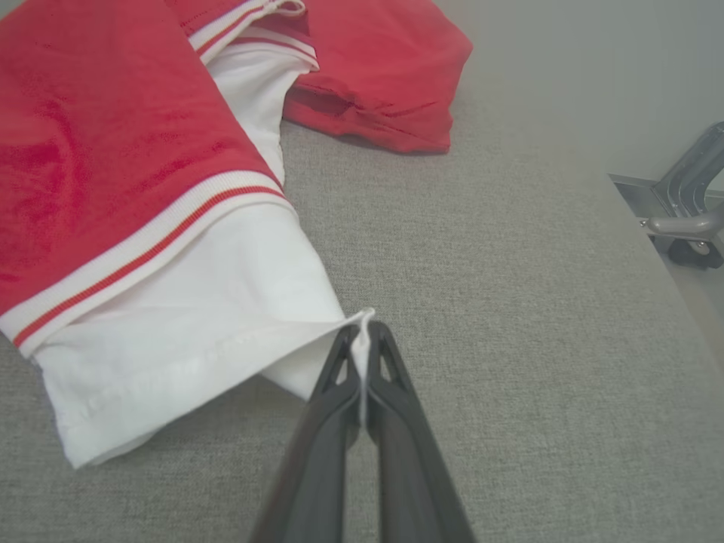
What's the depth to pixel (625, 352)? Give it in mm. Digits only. 170
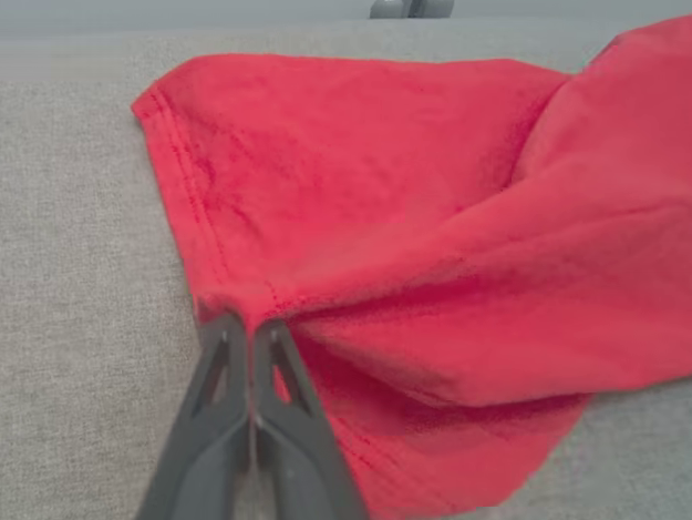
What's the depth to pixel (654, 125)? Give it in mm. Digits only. 266
